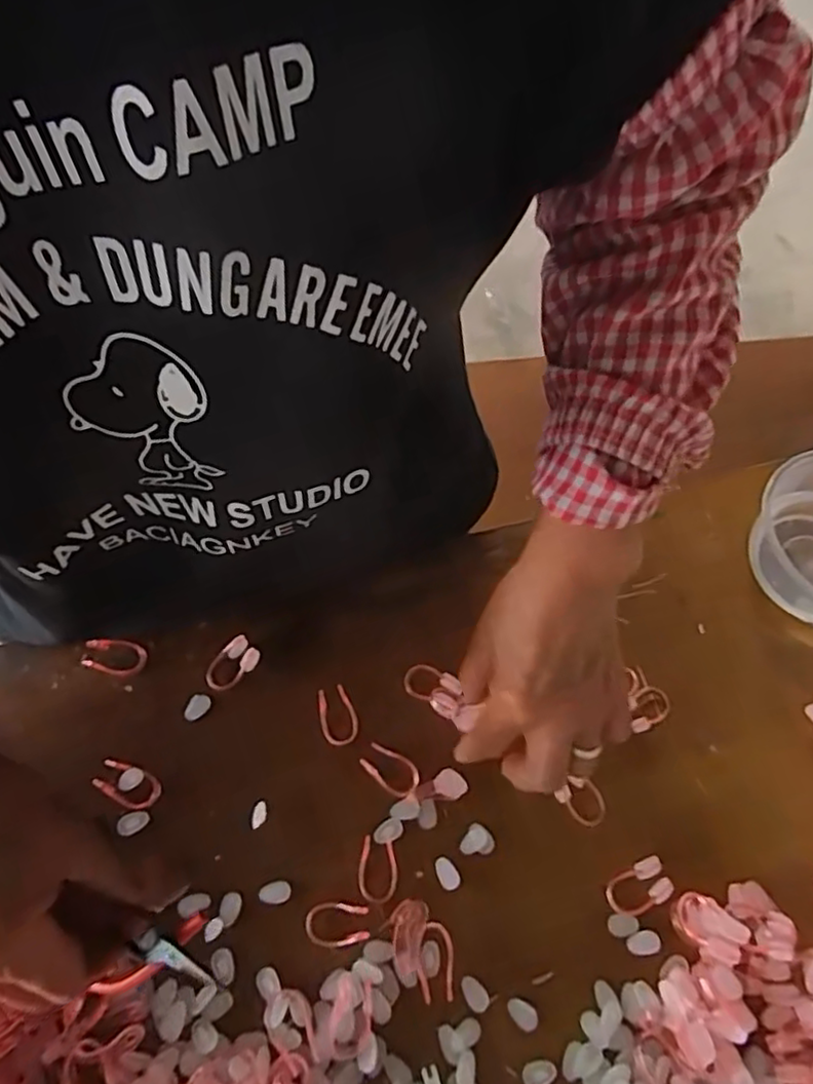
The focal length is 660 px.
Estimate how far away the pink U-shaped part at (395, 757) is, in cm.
39.7
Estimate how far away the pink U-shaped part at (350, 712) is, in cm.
40.8
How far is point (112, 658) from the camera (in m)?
0.41
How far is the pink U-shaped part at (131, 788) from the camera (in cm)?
38.7
